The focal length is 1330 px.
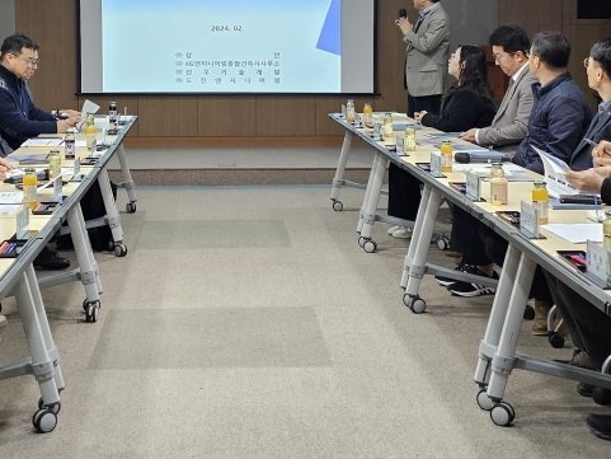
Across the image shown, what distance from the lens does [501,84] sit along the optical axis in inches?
474

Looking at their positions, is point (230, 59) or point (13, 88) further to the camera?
point (230, 59)

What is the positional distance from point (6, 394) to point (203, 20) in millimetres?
8241

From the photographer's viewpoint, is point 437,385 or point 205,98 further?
point 205,98

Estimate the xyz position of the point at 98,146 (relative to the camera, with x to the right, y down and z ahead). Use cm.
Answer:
(-109, -43, 699)

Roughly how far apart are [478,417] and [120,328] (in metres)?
1.86

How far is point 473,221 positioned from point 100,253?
228 centimetres

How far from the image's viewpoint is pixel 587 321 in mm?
4252

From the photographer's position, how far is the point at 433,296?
620 centimetres

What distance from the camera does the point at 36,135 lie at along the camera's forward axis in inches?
306

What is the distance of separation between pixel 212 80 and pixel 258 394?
8.18m

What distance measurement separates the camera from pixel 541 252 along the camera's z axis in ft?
12.0

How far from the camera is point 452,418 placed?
4272mm

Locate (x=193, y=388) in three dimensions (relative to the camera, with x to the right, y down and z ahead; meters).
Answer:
(-0.39, 0.56, 4.64)

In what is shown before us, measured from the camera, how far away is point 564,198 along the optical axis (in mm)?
4518

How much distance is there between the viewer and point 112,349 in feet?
17.1

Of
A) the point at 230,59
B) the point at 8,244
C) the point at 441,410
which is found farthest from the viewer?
the point at 230,59

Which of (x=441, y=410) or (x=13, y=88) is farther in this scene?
(x=13, y=88)

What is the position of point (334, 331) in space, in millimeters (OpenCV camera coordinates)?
(121, 424, 5527)

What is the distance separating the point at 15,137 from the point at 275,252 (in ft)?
5.35

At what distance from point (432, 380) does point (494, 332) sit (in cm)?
35

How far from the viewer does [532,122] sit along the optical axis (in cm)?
610

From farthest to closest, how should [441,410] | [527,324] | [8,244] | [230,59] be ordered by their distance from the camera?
[230,59]
[527,324]
[441,410]
[8,244]
